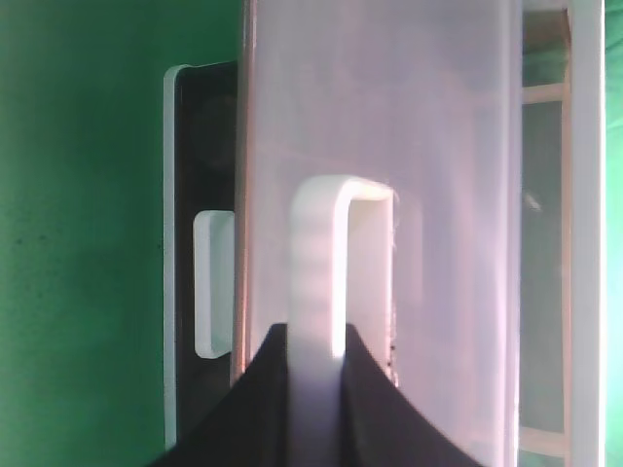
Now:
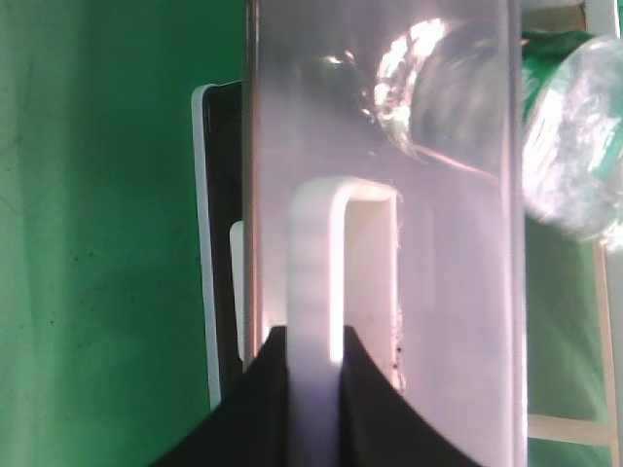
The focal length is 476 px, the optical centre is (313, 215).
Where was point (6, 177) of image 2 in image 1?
out of view
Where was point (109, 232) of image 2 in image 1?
[63, 214]
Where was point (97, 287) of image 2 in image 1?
[46, 272]
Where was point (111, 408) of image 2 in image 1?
[54, 401]
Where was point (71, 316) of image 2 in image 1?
[14, 302]
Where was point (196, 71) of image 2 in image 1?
[171, 49]
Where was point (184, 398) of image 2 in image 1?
[137, 392]
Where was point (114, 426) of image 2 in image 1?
[56, 420]
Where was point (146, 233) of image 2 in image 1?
[105, 218]
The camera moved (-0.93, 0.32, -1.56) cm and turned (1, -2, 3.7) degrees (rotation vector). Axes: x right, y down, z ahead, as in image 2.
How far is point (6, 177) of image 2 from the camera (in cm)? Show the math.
In image 1: out of view, so can't triangulate
Depth ≈ 27.1 cm
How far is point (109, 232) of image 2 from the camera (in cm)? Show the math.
In image 1: (63, 214)
Lens distortion: small
Corrected for the turn = (63, 214) rotated by (-1, 2, -3.7) degrees = (84, 238)
Shift in x = 84 − 109 = -25 px
Pixels from centre = 84 − 313 = -229 px
Depth = (focal length × move right − pixels from centre × move ahead) ÷ shift = (476 × (-0.93) − (-229) × (-1.56)) ÷ (-25) = (-442.68 − 357.24) ÷ (-25) = -799.92 ÷ (-25) = 32.0 cm
